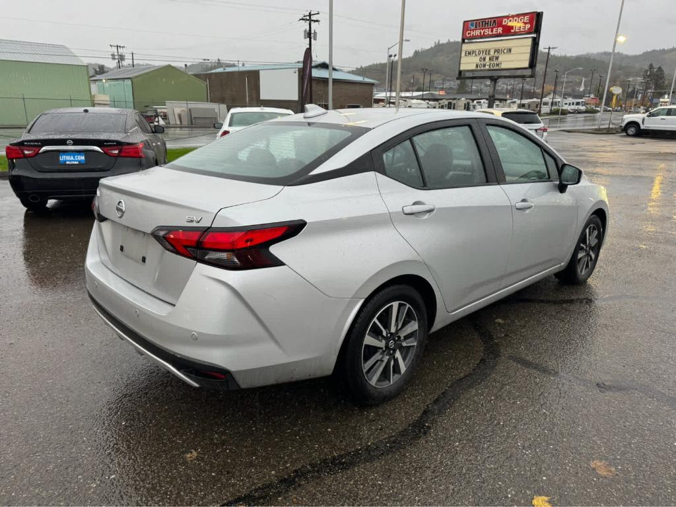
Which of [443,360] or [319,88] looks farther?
[319,88]

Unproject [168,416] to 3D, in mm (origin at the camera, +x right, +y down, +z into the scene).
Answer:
(-924, 891, 2723)

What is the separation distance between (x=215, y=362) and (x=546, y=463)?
164 centimetres

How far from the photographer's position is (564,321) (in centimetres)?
405

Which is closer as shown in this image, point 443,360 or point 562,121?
point 443,360

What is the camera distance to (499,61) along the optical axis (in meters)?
30.7

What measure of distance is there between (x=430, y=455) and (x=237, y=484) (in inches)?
36.4

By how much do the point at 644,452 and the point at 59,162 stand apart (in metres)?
6.87

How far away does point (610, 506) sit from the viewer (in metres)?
2.15

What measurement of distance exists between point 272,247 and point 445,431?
4.46 ft

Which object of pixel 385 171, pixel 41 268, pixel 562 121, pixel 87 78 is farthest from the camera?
pixel 562 121

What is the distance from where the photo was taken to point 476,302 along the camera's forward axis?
3375 millimetres

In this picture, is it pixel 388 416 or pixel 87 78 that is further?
pixel 87 78

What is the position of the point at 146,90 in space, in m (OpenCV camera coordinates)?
(-20.94, -17.84, 54.50)

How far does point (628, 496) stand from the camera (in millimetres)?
2201

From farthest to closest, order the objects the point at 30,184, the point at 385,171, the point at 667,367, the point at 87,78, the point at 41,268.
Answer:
the point at 87,78, the point at 30,184, the point at 41,268, the point at 667,367, the point at 385,171

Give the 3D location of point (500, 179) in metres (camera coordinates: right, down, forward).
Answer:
(1.13, -0.52, 3.48)

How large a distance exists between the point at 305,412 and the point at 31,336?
86.5 inches

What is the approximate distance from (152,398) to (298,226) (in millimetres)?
1461

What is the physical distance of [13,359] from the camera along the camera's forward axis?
3.26m

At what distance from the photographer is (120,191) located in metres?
2.65

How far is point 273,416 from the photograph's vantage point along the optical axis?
2752 millimetres

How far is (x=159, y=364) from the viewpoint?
239 centimetres
